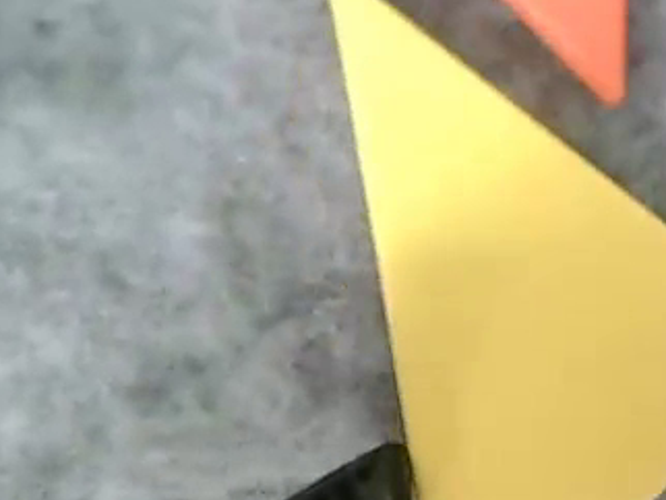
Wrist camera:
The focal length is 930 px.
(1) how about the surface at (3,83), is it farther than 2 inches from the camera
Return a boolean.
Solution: true
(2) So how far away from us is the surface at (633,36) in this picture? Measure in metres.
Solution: approximately 0.11 metres
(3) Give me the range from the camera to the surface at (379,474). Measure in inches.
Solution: approximately 4 inches
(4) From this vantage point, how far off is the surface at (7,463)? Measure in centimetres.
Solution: approximately 13 centimetres
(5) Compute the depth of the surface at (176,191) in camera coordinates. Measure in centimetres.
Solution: approximately 12 centimetres
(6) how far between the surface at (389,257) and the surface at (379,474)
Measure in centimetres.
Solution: approximately 3 centimetres
